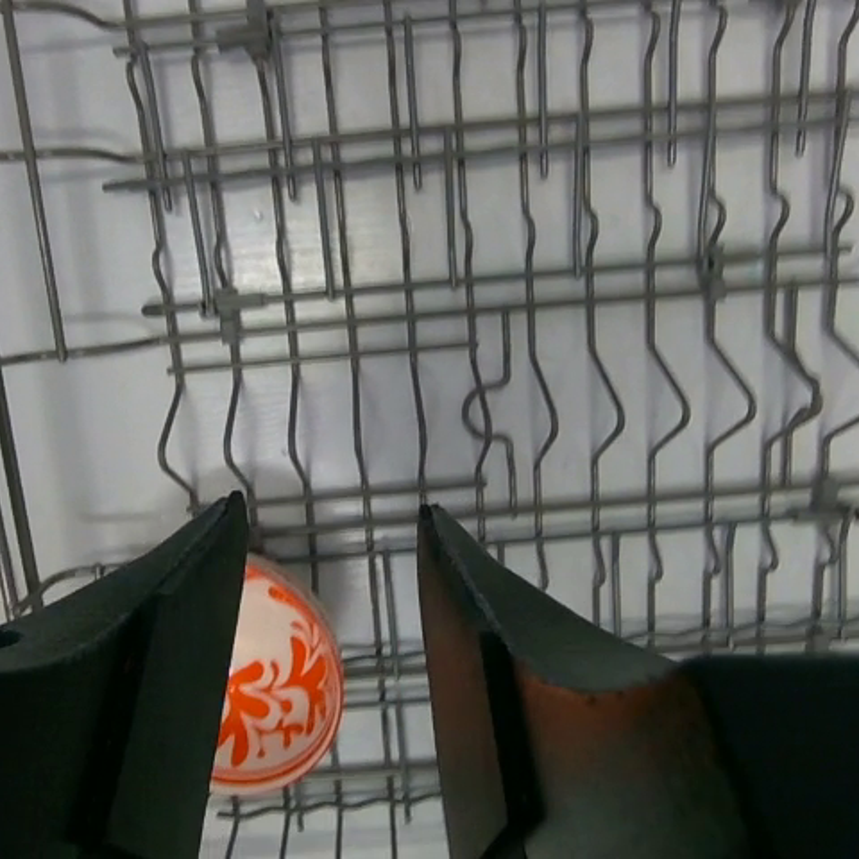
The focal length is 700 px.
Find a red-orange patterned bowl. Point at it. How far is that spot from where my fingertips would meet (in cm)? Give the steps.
Where the fingertips would meet: at (330, 517), depth ≈ 14.9 cm
Red-orange patterned bowl: at (283, 702), depth ≈ 33.9 cm
Forward = object depth - fingertip depth = 33.9 - 14.9 = 19.0 cm
Right of the fingertips ≈ -3.1 cm
Down from the fingertips ≈ 11.2 cm
Total distance = sqrt(forward^2 + right^2 + down^2) = sqrt(19.0^2 + (-3.1)^2 + 11.2^2) = 22.3 cm
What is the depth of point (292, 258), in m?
0.335
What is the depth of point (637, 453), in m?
0.351
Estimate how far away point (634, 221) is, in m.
0.331
